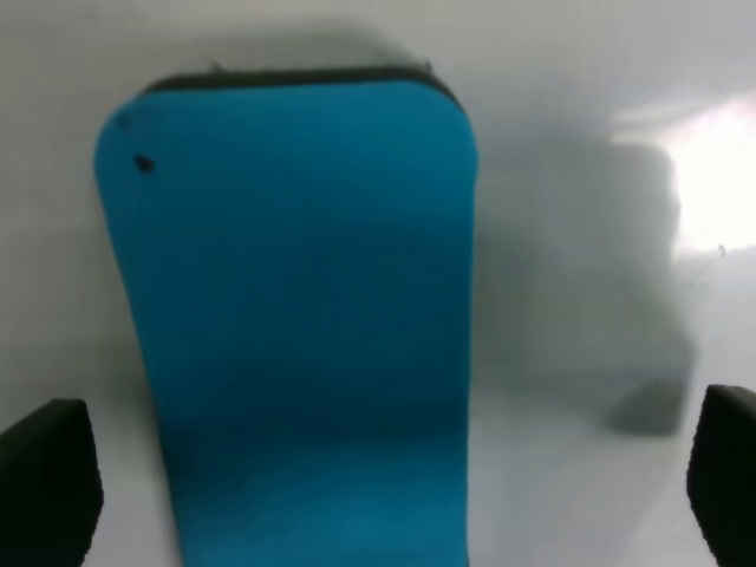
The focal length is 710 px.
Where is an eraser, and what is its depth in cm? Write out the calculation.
Position in the image: (294, 332)
Edge pixels: (130, 304), (470, 304)
Span in pixels = 470 - 130 = 340 px
Physical span ≈ 5.1 cm
Depth = focal length · physical span / span in pixels = 710 · 5.1 / 340 = 10.6 cm
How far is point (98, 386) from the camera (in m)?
0.124
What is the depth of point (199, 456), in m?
0.119
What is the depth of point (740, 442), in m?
0.107
